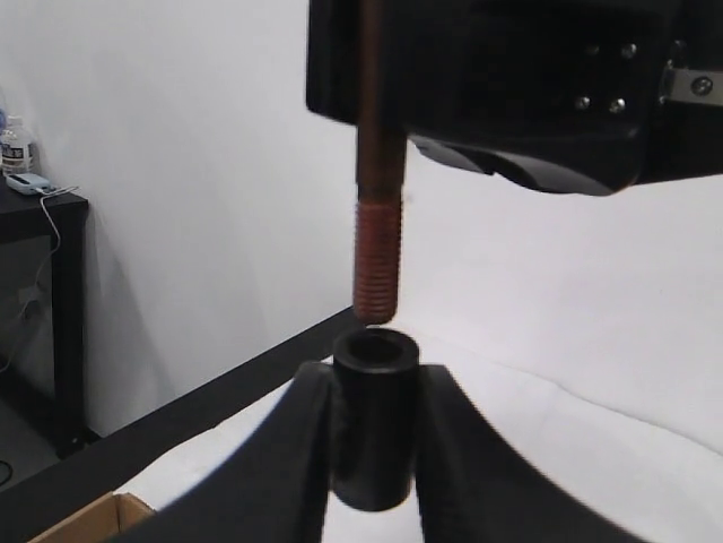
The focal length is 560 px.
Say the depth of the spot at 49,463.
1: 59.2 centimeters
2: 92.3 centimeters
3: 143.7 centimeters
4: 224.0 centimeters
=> 3
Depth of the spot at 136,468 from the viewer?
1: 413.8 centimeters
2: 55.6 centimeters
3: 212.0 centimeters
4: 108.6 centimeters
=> 2
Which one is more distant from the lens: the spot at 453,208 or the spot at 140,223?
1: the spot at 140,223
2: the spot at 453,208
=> 1
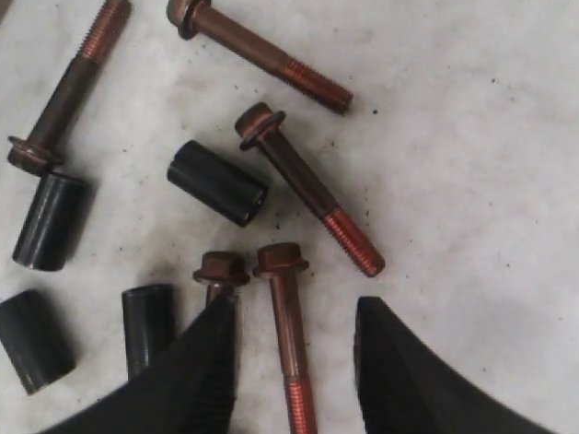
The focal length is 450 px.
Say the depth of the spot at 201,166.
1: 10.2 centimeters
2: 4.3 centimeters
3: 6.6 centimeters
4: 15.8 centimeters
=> 4
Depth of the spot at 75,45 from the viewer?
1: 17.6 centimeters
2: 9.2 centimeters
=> 1
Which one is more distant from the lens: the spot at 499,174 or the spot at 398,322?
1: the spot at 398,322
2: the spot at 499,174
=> 2
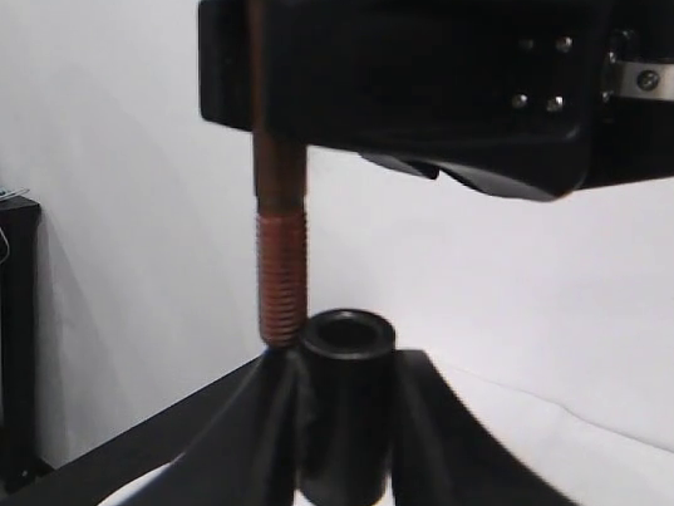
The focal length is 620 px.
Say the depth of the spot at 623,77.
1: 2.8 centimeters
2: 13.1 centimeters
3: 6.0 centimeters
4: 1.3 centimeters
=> 2
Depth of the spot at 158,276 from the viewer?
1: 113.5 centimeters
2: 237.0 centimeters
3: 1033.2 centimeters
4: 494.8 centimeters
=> 1
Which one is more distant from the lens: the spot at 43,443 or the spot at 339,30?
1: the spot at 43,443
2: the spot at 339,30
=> 1
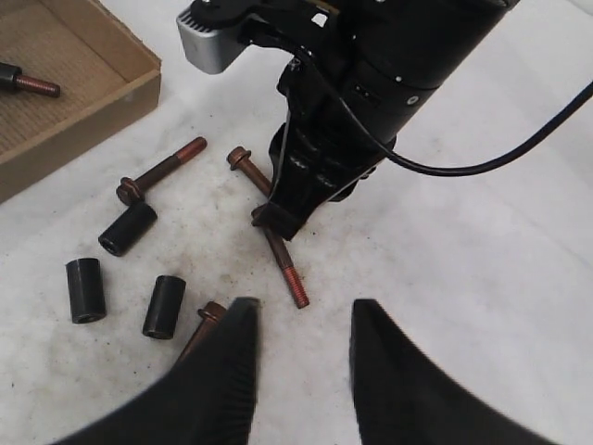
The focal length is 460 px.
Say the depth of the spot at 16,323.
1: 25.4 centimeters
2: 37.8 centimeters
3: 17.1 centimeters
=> 1
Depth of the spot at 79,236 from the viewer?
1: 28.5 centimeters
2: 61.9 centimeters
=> 1
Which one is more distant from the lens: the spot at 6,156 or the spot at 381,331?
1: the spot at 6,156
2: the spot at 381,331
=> 1
